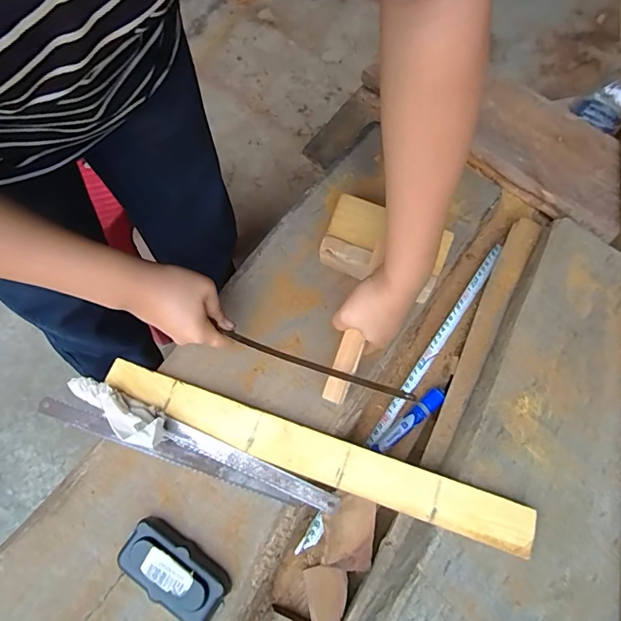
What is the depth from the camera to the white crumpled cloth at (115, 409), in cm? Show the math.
Edges: (67, 385), (166, 436)
Actual span across the line of sight ≈ 11.7 cm
Apparent span = √((166 − 67)² + (436 − 385)²) = 111 px
Focal length ≈ 430 px
Depth = focal length × actual span / apparent span = 430 × 11.7 / 111 = 45.3 cm
